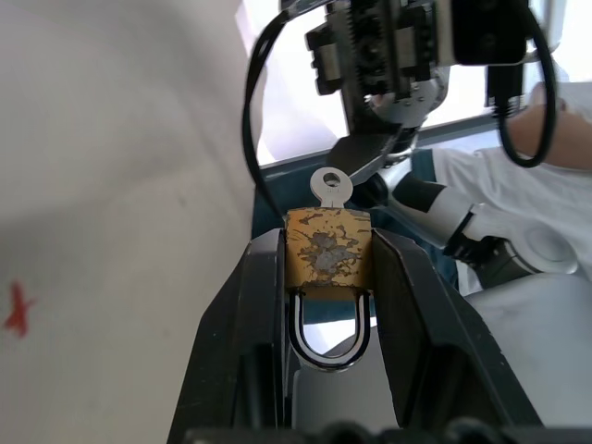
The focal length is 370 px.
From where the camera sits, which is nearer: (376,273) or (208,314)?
(208,314)

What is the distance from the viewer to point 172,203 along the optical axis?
0.696 ft

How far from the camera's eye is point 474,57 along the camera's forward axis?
170mm

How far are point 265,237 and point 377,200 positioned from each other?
0.34 metres

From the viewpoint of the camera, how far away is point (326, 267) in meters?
0.09

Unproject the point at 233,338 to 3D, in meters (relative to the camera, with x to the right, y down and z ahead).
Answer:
(-0.011, 0.020, 0.062)

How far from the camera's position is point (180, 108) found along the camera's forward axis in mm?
251

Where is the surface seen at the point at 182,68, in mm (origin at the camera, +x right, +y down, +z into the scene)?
(-84, -115, 271)

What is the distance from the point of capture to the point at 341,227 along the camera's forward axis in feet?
0.31

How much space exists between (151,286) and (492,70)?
0.20 m

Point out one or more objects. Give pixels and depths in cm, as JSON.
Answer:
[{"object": "key", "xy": [328, 188], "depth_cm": 11.5}, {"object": "brass padlock", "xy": [326, 252], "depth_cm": 9.1}]

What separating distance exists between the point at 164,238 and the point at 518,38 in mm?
193

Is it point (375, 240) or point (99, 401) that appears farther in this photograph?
point (99, 401)

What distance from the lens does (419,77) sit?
0.593ft

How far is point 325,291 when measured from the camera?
92mm

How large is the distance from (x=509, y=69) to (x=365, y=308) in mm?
152

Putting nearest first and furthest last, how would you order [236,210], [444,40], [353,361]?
1. [353,361]
2. [444,40]
3. [236,210]

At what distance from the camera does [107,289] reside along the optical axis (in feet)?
0.47
